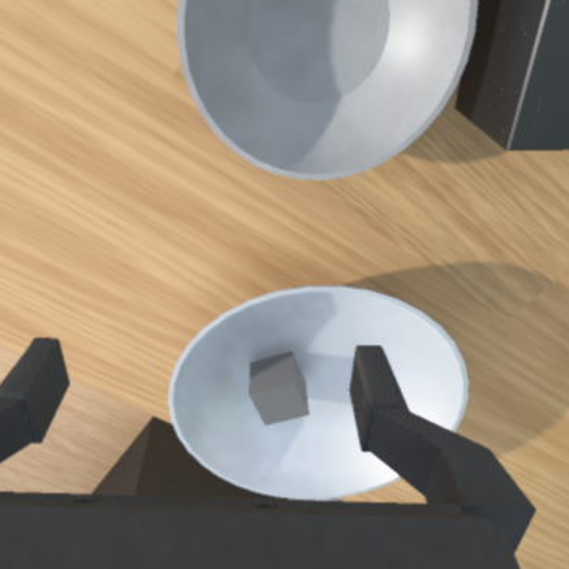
### Is the box @ [560, 75] inside 9 centimetres of the manipulator's finger tips?
No.

### depth from camera for the surface at [216, 117]
Measure in cm. A rough figure will do.
Depth: 24 centimetres.

### Would the hand remain short of the cube @ [279, 389] following a 5 centimetres forward move along its axis?
Yes.

### Does the cube @ [279, 389] lie on the left-hand or right-hand side of the gripper?
Right, as far as I can tell.

### How far do the arm's fingertips sit from the bowl @ [325, 367]? Measure in cm. A rough figure will do.
22 centimetres from the fingertips.

### What's the sideways correction so the jaws line up with the bowl @ [322, 76]? Measure in cm. A rough figure will do.
It's 4 centimetres to the right.

### So how far away from us is the bowl @ [322, 76] in this picture? Measure in cm. A rough figure will do.
Looks like 25 centimetres.

